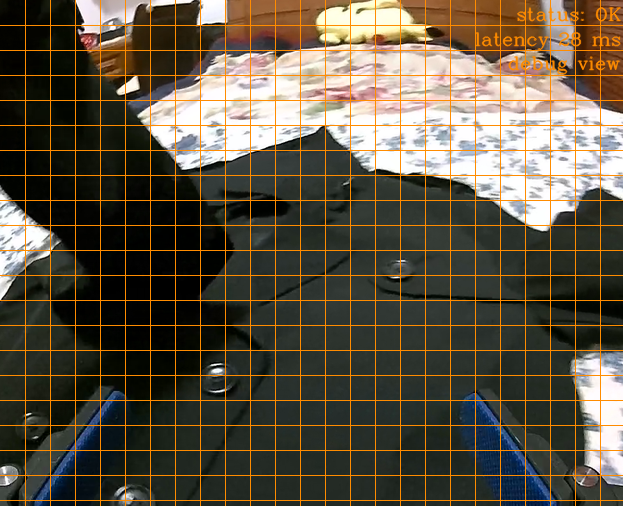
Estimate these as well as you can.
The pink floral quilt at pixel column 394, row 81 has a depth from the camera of 1043 millimeters.
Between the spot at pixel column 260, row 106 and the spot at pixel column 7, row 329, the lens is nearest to the spot at pixel column 7, row 329.
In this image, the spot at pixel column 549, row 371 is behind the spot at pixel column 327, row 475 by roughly 39 millimeters.
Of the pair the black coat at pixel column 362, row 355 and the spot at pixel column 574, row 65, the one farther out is the spot at pixel column 574, row 65.
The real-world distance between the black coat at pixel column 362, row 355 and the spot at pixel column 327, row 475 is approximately 76 millimeters.
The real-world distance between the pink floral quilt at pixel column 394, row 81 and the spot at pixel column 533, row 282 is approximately 933 millimeters.
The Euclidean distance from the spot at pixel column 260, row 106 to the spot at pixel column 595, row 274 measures 737 millimeters.
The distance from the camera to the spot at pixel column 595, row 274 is 238 millimeters.
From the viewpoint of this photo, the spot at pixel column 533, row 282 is 257 millimeters away.
